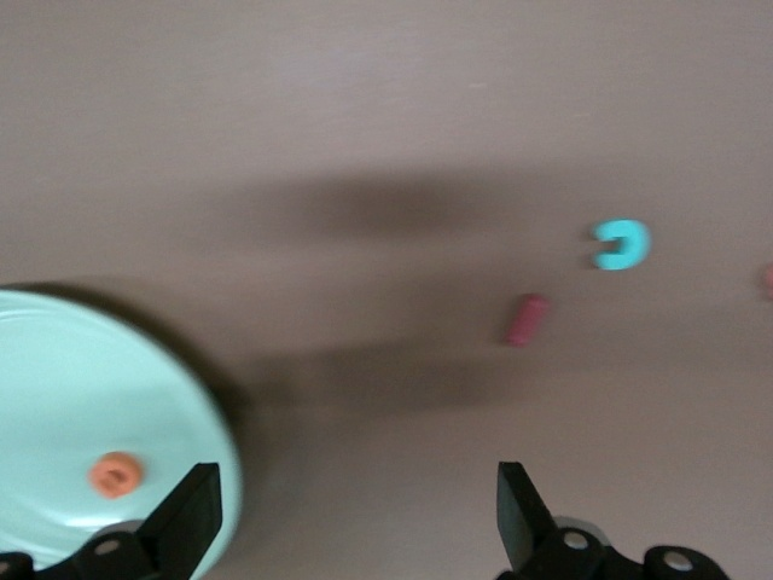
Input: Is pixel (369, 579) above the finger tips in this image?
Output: No.
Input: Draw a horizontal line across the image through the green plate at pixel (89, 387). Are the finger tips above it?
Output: No.
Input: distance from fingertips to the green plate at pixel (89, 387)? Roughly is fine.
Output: Looks like 0.16 m.
